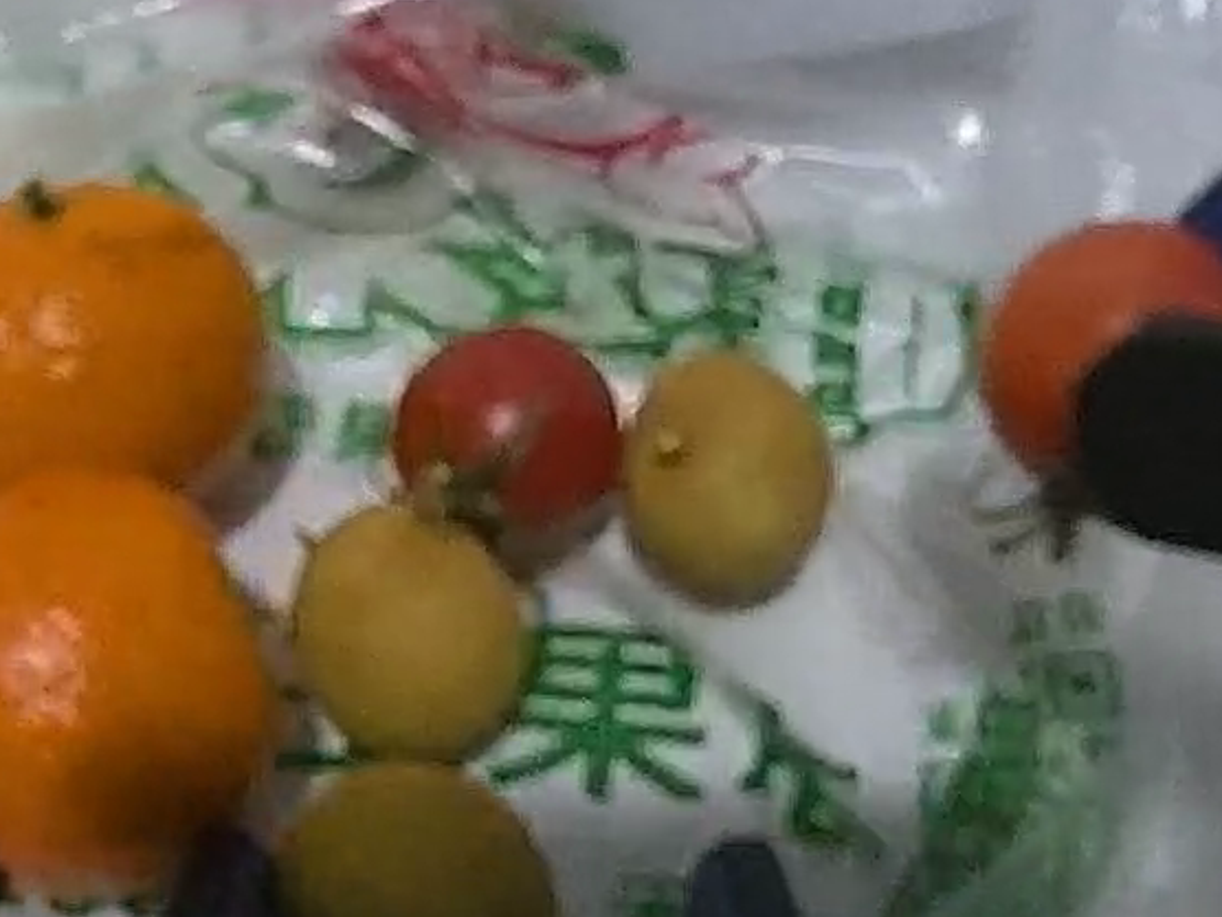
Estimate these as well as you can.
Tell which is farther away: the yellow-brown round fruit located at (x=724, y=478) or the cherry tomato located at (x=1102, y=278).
The yellow-brown round fruit

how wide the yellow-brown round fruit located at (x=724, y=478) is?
About 0.9 inches

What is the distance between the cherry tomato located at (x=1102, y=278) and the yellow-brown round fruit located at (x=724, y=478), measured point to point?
About 1.9 inches

